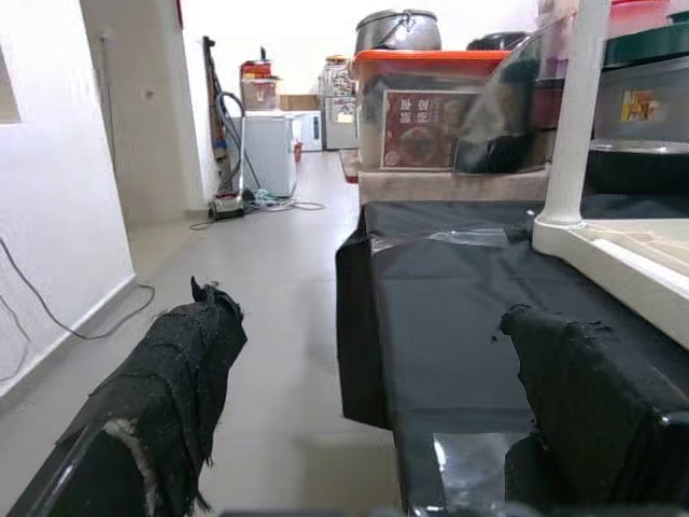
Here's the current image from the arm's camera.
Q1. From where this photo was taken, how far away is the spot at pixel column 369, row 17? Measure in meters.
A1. about 1.568 meters

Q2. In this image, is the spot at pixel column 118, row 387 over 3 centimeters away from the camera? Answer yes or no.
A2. yes

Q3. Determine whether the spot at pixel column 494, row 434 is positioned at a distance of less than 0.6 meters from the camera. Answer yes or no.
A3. yes

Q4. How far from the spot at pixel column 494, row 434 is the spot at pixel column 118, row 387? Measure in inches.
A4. about 9.0 inches

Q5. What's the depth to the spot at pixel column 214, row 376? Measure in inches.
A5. about 3.4 inches

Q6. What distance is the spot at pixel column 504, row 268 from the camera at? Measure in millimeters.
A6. about 485 millimeters

